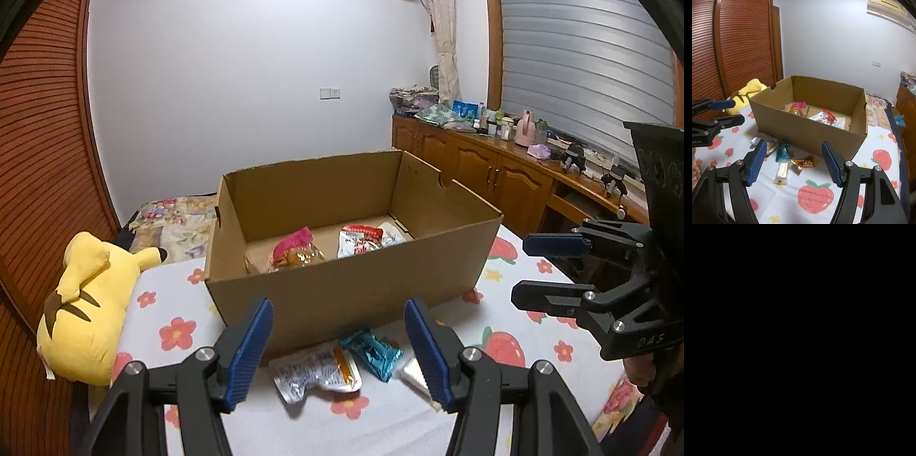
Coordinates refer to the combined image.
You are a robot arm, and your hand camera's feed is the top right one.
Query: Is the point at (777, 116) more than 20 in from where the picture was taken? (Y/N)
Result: N
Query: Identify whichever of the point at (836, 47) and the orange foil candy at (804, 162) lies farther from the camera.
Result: The point at (836, 47)
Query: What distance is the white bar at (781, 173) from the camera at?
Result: Roughly 8.1 in
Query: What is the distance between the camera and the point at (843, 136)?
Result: Roughly 7.1 in
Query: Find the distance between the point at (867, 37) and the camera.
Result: Roughly 48.6 in
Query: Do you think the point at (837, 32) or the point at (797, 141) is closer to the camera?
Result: The point at (797, 141)
